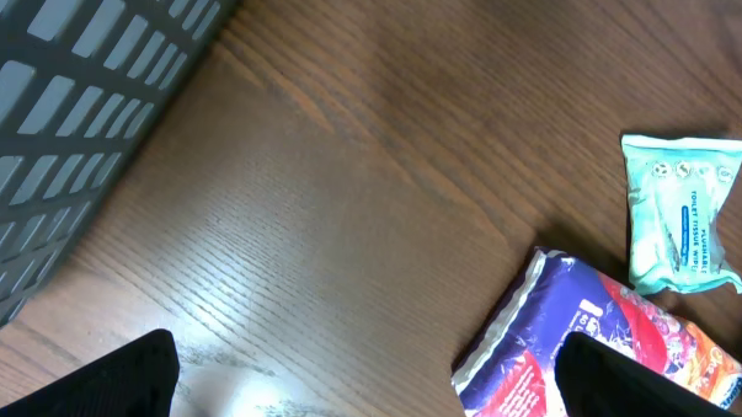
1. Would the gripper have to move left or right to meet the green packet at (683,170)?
That's right.
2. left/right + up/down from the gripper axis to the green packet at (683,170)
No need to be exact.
It's 24 centimetres right and 3 centimetres down.
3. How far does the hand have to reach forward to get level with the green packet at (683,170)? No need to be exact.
I'd say 21 centimetres.
